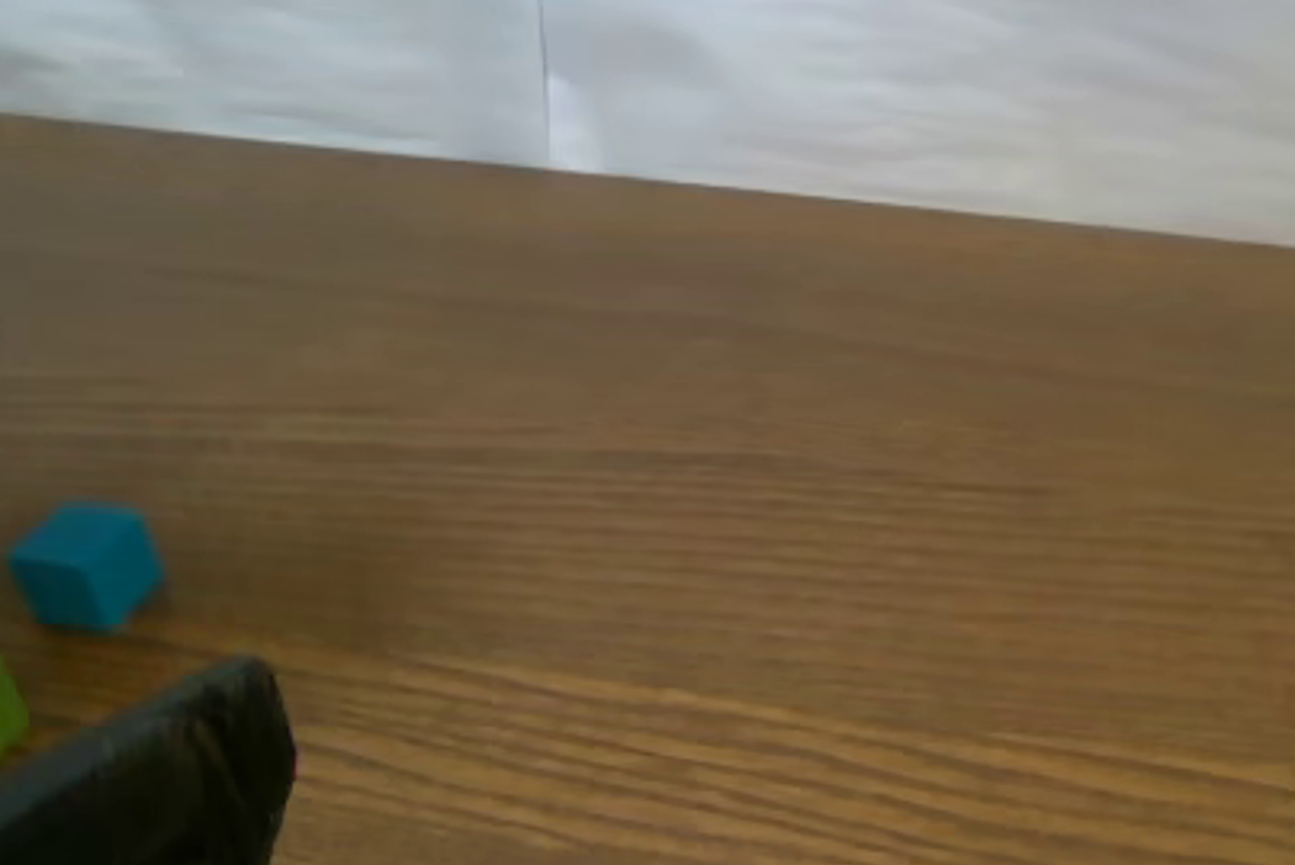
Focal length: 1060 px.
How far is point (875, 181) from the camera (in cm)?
62.8
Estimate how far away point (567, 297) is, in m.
0.517
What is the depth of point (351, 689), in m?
0.309
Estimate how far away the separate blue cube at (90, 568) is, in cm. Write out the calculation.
Physical span ~ 3.8 cm
Edges: (49, 517), (126, 612)
Span in pixels = sqrt((126 - 49)**2 + (612 - 517)**2) = 122 px
Depth = focal length * physical span / span in pixels = 1060 * 3.8 / 122 = 33.0 cm
